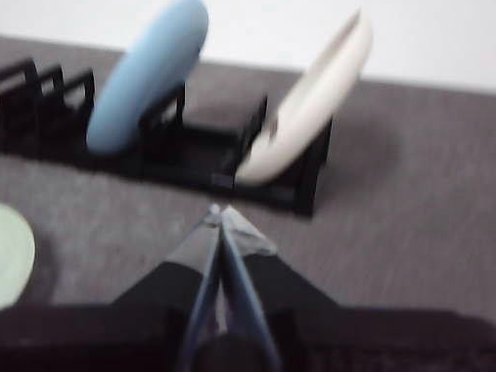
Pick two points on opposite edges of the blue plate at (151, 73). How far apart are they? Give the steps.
Physical span ≈ 16.9 cm
Edges: (87, 146), (205, 8)
Apparent span = √((205 − 87)² + (146 − 8)²) = 182 px
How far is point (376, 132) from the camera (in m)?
0.565
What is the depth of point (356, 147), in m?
0.530
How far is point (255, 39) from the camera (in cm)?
78.3
